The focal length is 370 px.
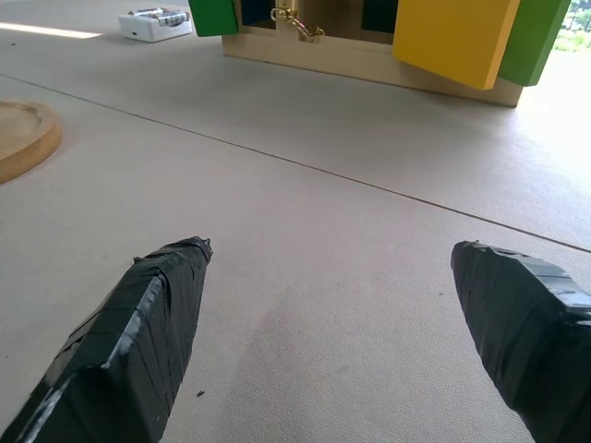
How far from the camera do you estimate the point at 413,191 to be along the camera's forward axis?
0.197 m

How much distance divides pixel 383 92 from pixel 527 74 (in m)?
0.104

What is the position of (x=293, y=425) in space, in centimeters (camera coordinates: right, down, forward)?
(0.2, 6.0, 10.6)

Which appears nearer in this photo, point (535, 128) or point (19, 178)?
point (19, 178)

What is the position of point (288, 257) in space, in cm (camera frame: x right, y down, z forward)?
(0.0, 1.7, 16.0)

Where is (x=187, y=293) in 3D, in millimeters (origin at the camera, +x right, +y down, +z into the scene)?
(-23, 17, 83)

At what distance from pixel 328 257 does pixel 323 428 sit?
7.1cm

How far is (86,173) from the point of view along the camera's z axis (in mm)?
214

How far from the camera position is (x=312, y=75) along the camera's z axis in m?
0.347

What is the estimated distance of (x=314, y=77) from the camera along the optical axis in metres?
0.342

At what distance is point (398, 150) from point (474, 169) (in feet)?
0.151

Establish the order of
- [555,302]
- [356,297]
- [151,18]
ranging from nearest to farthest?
1. [555,302]
2. [356,297]
3. [151,18]

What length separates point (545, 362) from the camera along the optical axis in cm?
6.4

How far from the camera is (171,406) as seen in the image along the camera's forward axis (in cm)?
7.1

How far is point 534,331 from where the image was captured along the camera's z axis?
66 millimetres

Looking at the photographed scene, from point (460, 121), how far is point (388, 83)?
0.087 m

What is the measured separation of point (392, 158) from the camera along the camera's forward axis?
22.5 centimetres

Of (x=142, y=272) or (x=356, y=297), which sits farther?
(x=356, y=297)

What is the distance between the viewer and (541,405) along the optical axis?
65 mm

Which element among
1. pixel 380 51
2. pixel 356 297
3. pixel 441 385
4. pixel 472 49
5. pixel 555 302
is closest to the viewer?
pixel 555 302

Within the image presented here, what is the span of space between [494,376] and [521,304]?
1.8cm

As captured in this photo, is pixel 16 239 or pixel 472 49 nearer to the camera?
pixel 16 239

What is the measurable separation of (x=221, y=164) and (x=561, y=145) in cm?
22.2
